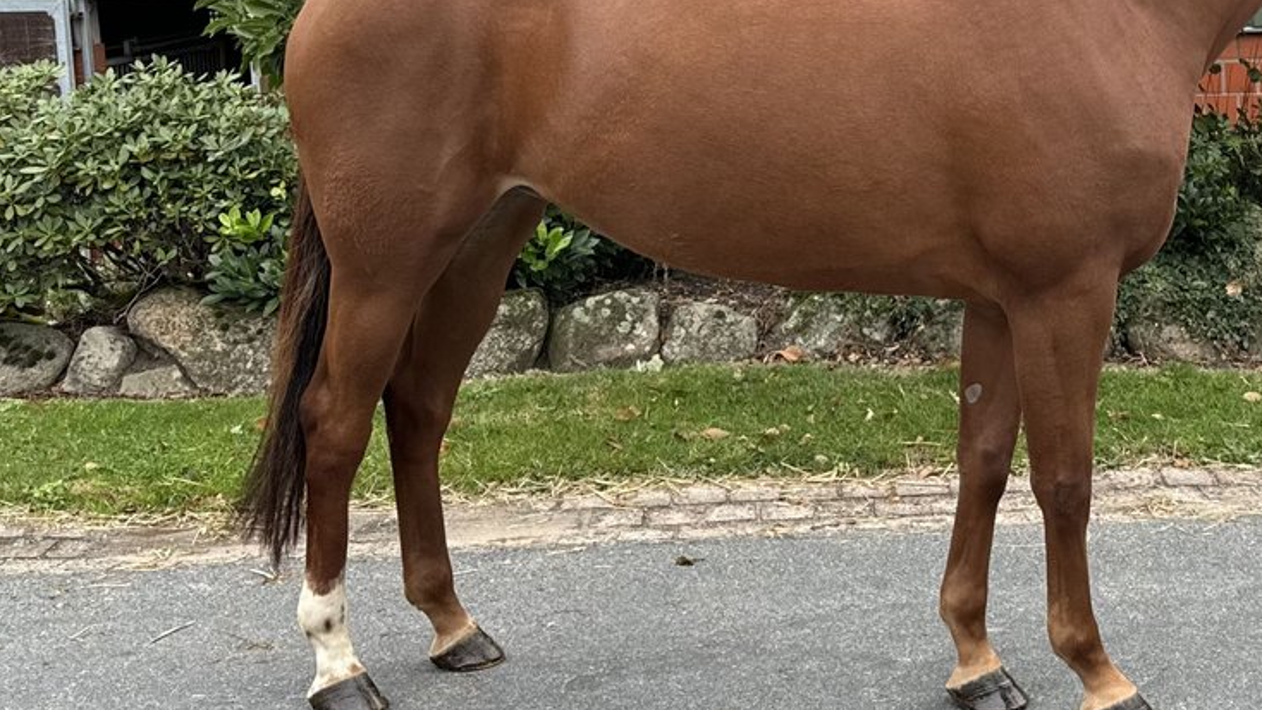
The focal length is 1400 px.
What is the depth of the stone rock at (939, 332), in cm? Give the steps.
Opposite edges: (939, 302), (939, 362)
True size ≈ 27.6 cm
Apparent size = 362 - 302 = 60 px
Depth = focal length × true size / apparent size = 1400 × 27.6 / 60 = 644.0 cm
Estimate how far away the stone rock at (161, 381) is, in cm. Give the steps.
Opposite edges: (117, 391), (195, 391)
True size ≈ 34.9 cm
Apparent size = 195 - 117 = 78 px
Depth = focal length × true size / apparent size = 1400 × 34.9 / 78 = 626.4 cm
